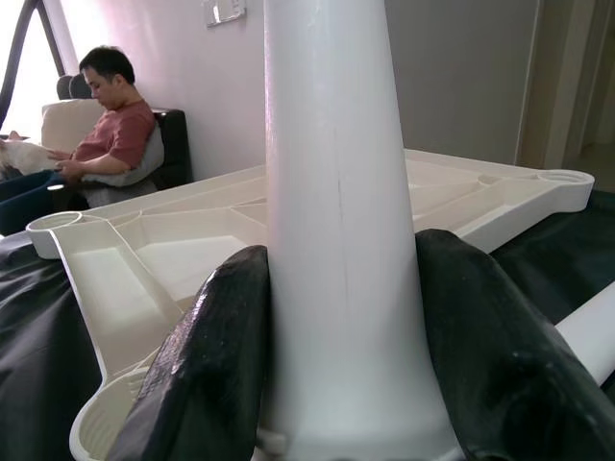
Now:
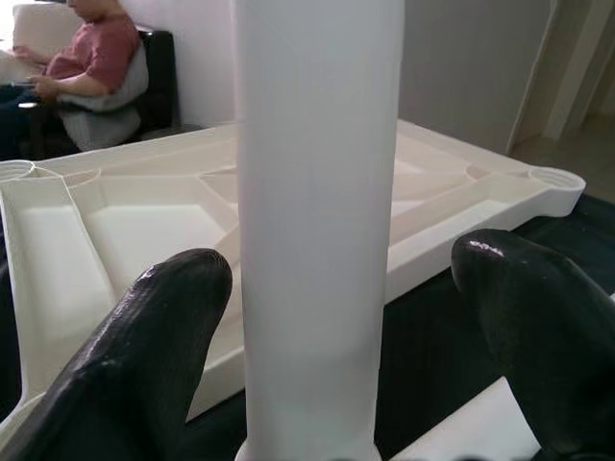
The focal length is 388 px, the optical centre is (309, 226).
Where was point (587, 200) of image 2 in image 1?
[600, 195]
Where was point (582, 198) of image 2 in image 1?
[594, 192]
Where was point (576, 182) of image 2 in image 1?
[584, 179]
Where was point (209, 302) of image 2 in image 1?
on the gripper
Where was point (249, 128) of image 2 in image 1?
moved
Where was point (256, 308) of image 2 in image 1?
moved
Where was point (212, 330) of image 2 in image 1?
on the gripper
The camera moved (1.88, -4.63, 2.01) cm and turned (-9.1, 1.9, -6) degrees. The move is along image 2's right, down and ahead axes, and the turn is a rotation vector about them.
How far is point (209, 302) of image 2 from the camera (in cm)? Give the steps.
Same point in image 1: it moves with the camera, so can't triangulate
Depth ~ 8.5 cm
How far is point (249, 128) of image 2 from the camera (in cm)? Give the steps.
Same point in image 1: it moved, so can't triangulate
Depth ~ 8.9 cm
